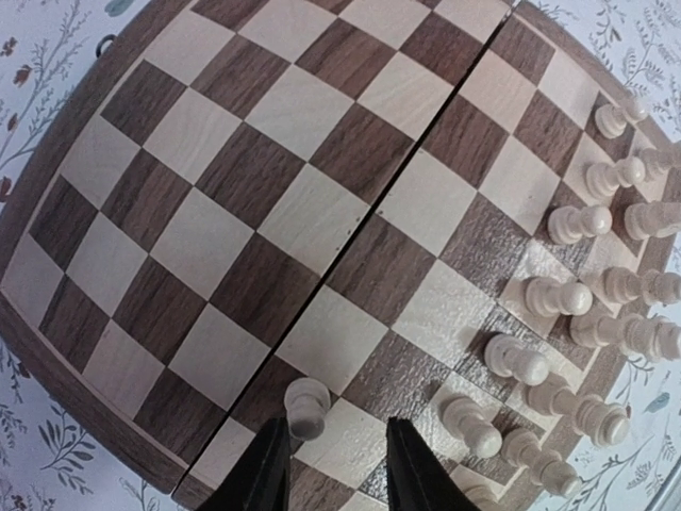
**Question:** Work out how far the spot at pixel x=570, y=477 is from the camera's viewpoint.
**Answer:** That's 3.4 inches.

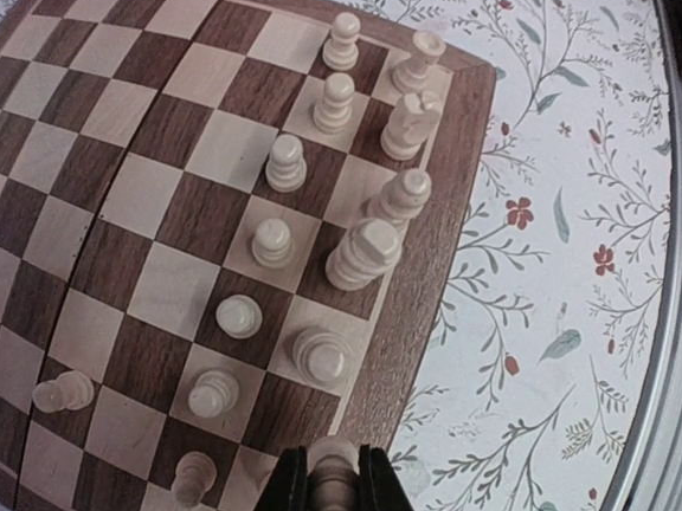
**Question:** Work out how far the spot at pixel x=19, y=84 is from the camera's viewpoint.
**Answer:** That's 5.9 inches.

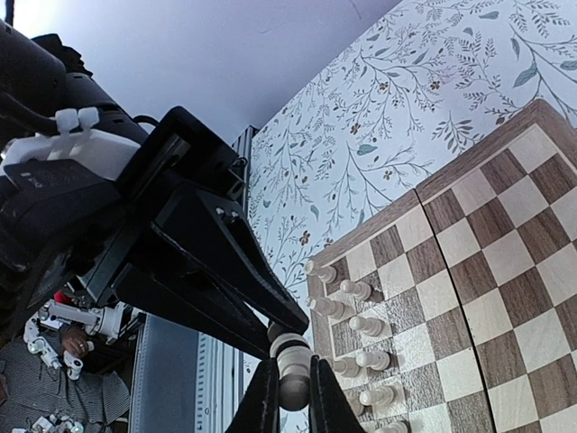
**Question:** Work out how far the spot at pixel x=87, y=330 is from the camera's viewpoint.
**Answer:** That's 36.7 inches.

